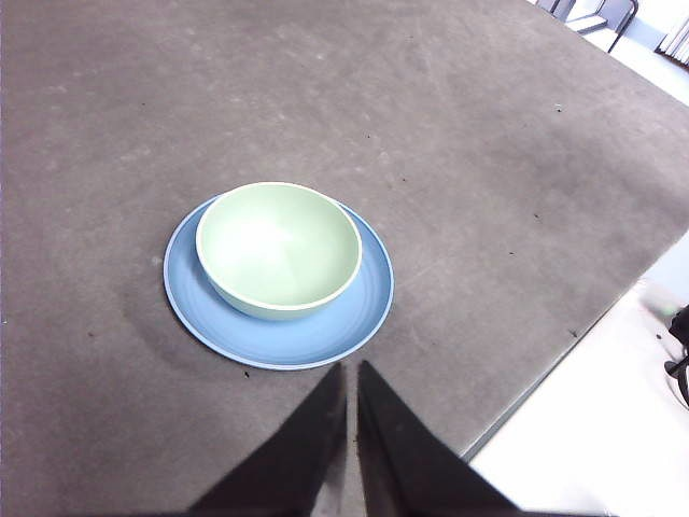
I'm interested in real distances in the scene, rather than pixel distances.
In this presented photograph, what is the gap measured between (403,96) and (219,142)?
0.278m

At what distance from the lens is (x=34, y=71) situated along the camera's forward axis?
550 mm

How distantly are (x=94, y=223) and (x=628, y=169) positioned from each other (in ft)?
2.216

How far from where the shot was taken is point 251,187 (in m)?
0.424

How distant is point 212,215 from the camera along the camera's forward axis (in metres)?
0.405

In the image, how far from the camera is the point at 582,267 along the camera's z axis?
1.801 ft

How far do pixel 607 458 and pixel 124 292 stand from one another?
427 millimetres

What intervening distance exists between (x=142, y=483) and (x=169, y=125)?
1.230ft

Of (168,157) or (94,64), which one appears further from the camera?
(94,64)

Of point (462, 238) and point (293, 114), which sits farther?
point (293, 114)

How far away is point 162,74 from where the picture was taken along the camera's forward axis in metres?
0.597

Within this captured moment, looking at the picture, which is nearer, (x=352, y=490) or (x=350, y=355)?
(x=352, y=490)

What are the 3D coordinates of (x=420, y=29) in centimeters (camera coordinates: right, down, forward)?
(11.3, -38.3, 81.9)

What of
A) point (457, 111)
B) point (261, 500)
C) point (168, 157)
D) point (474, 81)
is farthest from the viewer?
point (474, 81)

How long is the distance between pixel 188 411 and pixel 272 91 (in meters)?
0.421

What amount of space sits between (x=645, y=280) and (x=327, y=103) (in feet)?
1.428

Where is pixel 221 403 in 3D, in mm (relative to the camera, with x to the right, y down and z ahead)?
(-100, 110, 372)

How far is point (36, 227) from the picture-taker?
42.9cm

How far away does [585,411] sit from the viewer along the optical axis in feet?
1.423

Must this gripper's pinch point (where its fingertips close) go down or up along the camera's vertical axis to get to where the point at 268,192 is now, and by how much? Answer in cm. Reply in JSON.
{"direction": "up", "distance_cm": 8.9}

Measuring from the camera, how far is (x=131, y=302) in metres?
0.407

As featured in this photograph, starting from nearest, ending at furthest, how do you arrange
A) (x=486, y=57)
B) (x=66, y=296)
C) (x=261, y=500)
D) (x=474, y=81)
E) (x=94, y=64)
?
1. (x=261, y=500)
2. (x=66, y=296)
3. (x=94, y=64)
4. (x=474, y=81)
5. (x=486, y=57)

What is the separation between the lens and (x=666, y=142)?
0.764 meters

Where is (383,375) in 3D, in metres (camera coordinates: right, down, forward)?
(0.026, 0.099, 0.415)

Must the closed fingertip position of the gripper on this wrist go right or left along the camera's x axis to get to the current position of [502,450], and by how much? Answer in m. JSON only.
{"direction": "right", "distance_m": 0.119}

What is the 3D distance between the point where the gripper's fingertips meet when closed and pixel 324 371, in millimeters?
292

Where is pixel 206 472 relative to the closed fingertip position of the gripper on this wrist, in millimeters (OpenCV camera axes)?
(-102, 118, 217)
